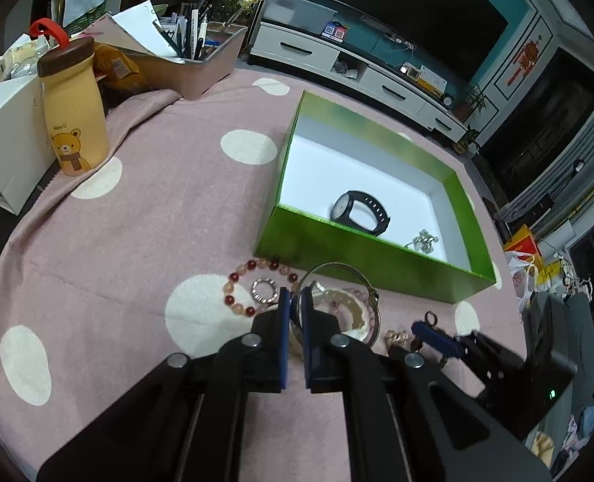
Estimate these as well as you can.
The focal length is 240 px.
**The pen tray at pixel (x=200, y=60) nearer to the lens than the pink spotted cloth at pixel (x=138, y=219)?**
no

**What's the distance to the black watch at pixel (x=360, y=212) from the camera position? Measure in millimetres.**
approximately 280 mm

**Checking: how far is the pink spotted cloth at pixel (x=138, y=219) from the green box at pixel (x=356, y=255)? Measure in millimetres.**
approximately 190 mm

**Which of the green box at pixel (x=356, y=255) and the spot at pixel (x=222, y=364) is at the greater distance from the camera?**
the green box at pixel (x=356, y=255)

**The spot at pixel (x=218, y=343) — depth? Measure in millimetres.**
approximately 159 mm

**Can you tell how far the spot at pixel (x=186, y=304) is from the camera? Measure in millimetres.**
approximately 165 mm

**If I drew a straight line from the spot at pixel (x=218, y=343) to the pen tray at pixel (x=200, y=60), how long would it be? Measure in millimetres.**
approximately 362 mm

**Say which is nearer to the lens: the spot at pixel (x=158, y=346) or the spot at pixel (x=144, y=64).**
the spot at pixel (x=158, y=346)

